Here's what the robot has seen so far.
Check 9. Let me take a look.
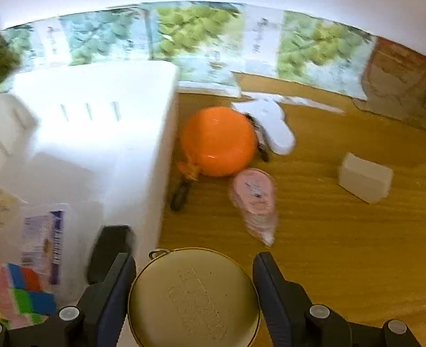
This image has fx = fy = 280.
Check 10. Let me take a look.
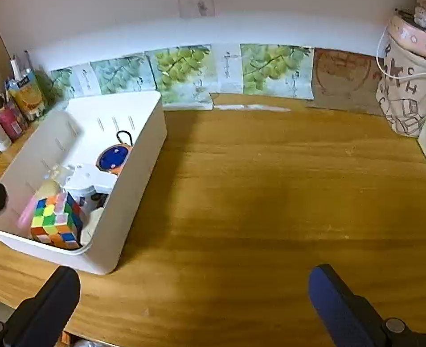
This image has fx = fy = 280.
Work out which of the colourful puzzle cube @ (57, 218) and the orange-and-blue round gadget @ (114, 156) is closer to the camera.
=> The colourful puzzle cube
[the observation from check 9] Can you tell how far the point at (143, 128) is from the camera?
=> 33.1 centimeters
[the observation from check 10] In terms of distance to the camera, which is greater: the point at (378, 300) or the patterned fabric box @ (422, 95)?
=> The patterned fabric box @ (422, 95)
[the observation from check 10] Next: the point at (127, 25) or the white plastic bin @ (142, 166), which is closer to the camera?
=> The white plastic bin @ (142, 166)
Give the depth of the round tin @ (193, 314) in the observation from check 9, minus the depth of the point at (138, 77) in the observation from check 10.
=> -55.2 centimeters
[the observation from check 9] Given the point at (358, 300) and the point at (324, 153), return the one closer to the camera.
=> The point at (358, 300)
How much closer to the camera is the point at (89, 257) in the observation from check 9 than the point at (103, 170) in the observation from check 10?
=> 19.6 centimeters
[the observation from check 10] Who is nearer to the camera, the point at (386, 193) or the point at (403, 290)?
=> The point at (403, 290)
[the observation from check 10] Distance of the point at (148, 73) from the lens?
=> 63.1 centimeters
